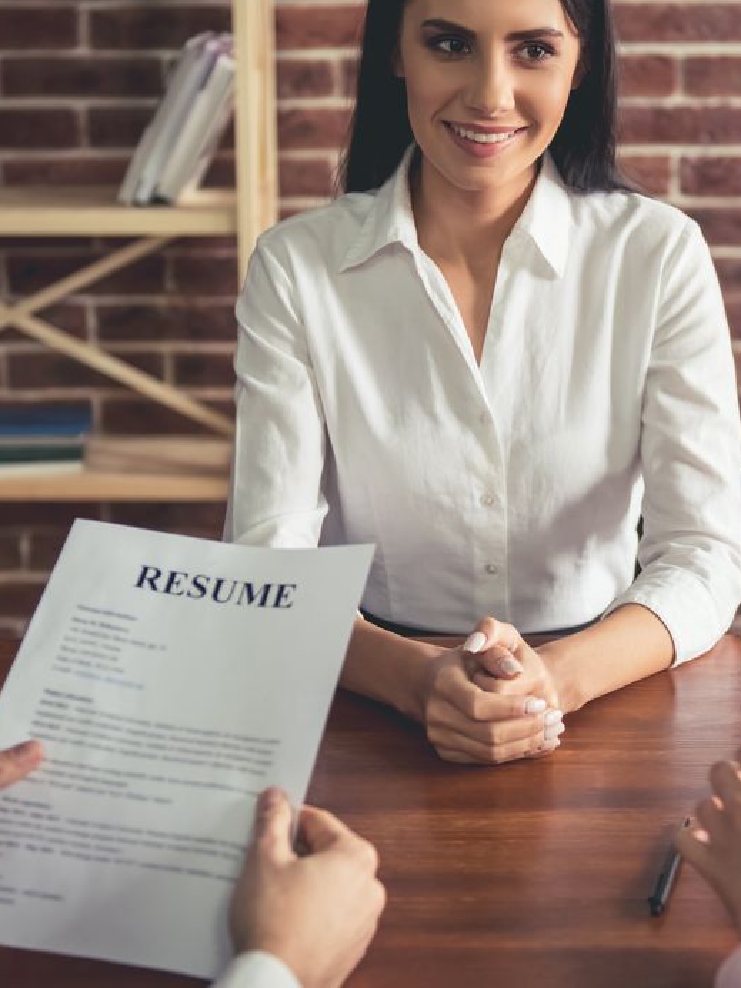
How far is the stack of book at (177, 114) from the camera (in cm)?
250.0
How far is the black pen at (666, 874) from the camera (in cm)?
108.2
